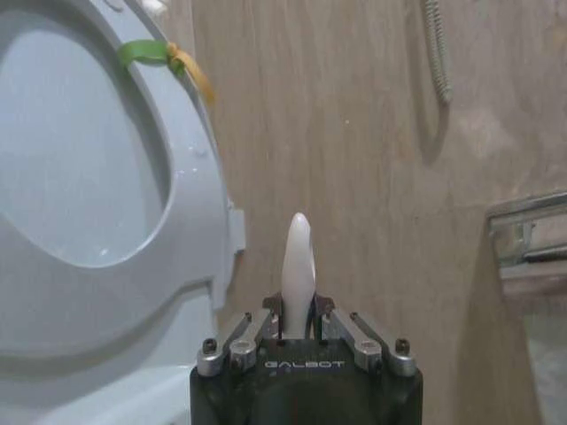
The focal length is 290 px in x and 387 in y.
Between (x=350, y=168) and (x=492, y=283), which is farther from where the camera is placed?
(x=350, y=168)

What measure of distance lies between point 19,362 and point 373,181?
23.49 inches

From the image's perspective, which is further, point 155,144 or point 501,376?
point 501,376

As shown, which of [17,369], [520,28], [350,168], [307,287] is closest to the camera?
[307,287]

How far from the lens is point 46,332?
0.273 meters

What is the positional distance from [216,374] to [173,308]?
0.304 metres

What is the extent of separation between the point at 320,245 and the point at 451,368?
0.331 meters

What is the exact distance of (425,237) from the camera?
0.576 meters

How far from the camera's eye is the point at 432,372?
0.572 metres

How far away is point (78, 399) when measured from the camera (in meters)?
0.309

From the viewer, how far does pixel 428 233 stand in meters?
0.573

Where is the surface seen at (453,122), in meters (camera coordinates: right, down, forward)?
(0.323, -0.132, 0.546)

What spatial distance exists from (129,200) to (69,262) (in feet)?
0.413

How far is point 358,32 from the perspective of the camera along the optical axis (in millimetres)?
650

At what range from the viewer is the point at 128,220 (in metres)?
0.387

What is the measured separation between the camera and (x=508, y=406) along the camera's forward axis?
50.5 cm

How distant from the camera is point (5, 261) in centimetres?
24.8

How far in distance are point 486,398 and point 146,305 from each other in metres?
0.598

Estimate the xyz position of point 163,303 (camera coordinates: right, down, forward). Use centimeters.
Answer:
(-16.2, 8.8, 37.8)

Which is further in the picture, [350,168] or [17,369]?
[350,168]

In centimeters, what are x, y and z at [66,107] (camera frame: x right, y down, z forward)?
(-29.0, -10.6, 37.6)

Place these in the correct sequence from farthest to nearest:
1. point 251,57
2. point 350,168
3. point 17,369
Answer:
point 251,57 → point 350,168 → point 17,369

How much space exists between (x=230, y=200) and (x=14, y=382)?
24.91 inches
